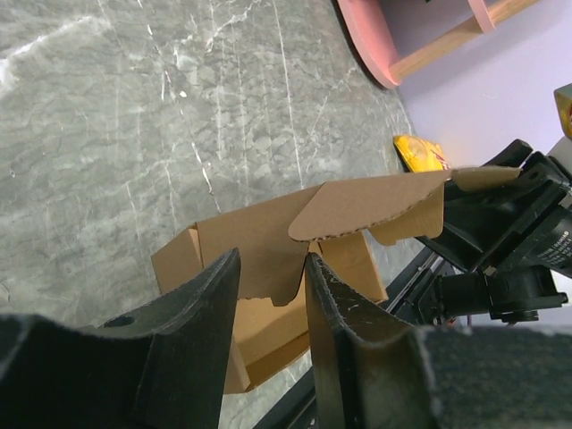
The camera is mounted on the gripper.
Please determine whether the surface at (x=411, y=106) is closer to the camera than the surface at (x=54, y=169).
Nope.

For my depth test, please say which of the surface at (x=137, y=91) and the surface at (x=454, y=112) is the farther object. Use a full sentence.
Of the two, the surface at (x=137, y=91) and the surface at (x=454, y=112), the farther is the surface at (x=454, y=112).

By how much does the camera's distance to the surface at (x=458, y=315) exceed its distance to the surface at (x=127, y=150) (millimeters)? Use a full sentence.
Seen from the camera, the surface at (x=458, y=315) lies further off than the surface at (x=127, y=150) by about 290 millimetres.

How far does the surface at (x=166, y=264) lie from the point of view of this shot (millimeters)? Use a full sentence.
In this image, the depth of the surface at (x=166, y=264) is roughly 215 millimetres.

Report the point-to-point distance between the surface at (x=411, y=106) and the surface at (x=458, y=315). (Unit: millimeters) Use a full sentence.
The distance of the surface at (x=411, y=106) from the surface at (x=458, y=315) is about 470 millimetres.

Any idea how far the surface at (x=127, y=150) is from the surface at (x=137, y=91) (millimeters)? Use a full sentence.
A string stretched from the surface at (x=127, y=150) to the surface at (x=137, y=91) would measure 50 millimetres.

